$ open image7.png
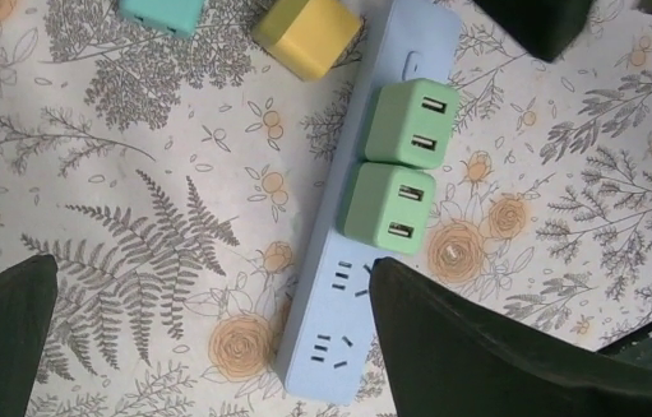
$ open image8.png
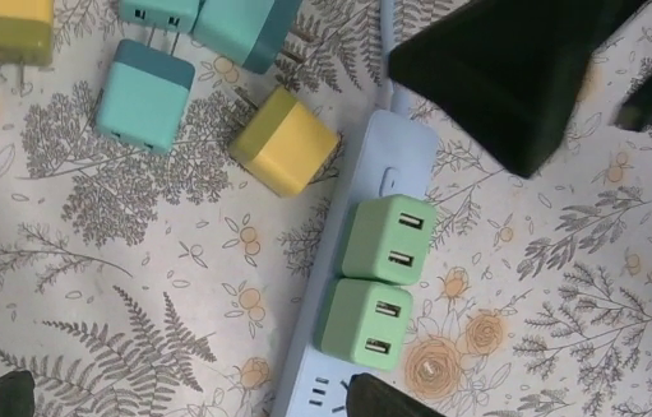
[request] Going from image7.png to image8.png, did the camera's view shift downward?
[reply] No
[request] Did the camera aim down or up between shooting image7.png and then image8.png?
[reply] Up
